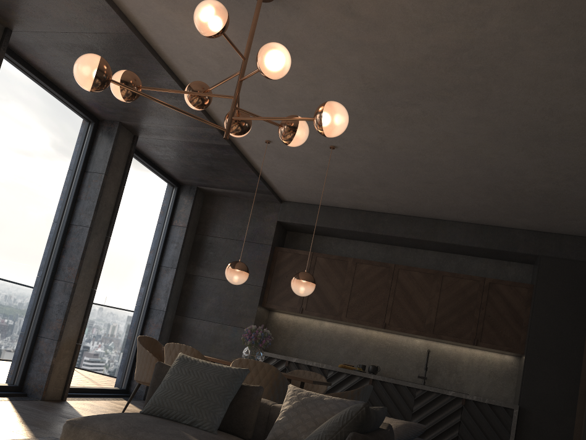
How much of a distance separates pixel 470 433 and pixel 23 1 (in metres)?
5.96

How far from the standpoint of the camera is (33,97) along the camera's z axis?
526 cm

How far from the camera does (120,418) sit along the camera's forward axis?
2.92m

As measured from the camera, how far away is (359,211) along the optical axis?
24.1 feet

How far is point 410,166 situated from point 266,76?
114 inches

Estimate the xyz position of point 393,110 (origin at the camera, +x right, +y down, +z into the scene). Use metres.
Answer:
(0.83, -0.90, 4.60)

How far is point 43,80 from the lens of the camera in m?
5.31

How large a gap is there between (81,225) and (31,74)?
4.95ft

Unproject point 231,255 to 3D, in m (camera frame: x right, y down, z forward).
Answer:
(-0.87, 0.50, 7.66)

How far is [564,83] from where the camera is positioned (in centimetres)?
376

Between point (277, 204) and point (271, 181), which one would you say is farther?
point (277, 204)

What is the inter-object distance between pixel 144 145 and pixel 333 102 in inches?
163

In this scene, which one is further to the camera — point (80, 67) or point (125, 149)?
point (125, 149)

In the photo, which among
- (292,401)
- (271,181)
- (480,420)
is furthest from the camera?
(271,181)

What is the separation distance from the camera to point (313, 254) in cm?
748

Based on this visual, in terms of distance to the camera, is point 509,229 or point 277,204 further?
point 277,204

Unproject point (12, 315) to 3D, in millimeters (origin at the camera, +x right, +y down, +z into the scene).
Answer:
(-2716, 921, 5216)

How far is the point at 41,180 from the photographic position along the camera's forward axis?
5.44 meters

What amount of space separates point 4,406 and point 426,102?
4335 millimetres

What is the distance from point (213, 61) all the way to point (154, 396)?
2.64 metres

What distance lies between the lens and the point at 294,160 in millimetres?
6169

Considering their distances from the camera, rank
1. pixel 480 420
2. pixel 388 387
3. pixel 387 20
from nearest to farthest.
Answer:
1. pixel 387 20
2. pixel 480 420
3. pixel 388 387

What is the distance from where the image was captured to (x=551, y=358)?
20.1 ft
